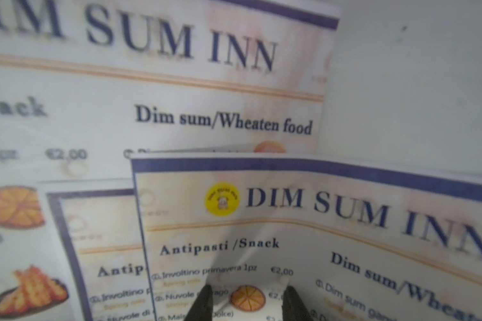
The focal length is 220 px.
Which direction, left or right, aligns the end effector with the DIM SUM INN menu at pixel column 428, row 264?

right

